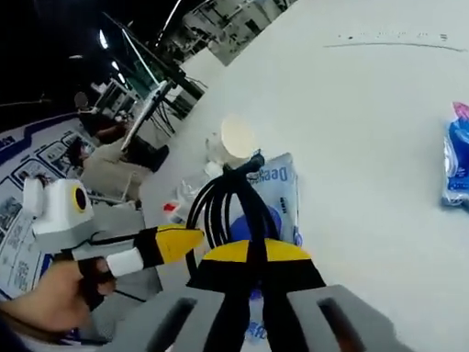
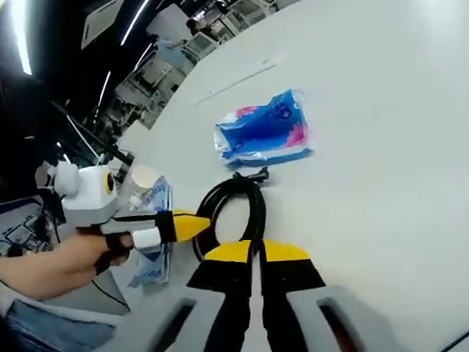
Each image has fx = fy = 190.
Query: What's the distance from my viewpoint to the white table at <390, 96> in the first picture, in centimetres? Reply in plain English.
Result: Estimated at 16 cm.
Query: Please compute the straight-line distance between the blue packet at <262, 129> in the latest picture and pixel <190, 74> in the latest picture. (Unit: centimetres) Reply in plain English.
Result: Approximately 97 cm.
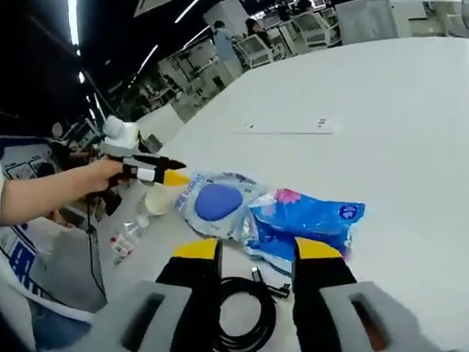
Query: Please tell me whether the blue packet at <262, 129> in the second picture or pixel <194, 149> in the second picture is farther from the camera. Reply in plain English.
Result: I'd go with pixel <194, 149> in the second picture.
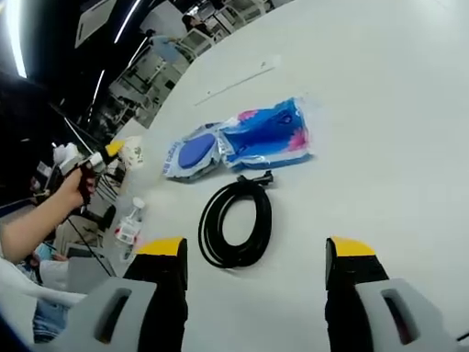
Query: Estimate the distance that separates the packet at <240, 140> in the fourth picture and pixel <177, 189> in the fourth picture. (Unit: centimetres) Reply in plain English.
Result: Close to 18 cm.
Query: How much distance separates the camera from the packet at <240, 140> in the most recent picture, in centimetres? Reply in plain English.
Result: I'd say 28 cm.
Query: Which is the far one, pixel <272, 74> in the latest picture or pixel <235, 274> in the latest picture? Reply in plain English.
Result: My answer is pixel <272, 74> in the latest picture.
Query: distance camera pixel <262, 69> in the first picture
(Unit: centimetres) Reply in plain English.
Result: Estimated at 44 cm.
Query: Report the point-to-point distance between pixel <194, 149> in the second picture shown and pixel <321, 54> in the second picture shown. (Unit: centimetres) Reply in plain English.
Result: I get 31 cm.
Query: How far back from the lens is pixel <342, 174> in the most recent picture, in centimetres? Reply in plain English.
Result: 17 cm, roughly.
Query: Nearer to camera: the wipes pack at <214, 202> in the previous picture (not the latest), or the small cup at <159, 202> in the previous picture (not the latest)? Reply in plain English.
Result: The wipes pack is closer to the camera.
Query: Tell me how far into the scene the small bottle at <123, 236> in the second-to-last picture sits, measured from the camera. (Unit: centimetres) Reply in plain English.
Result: The depth is 38 cm.
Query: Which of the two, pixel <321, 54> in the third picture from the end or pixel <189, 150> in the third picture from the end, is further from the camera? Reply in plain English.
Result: Pixel <189, 150> in the third picture from the end sits farther back.
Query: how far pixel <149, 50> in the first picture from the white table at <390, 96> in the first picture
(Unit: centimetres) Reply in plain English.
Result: My estimate is 79 cm.
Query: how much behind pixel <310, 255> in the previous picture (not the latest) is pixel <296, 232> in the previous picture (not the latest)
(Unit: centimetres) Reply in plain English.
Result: It's 11 cm farther away.
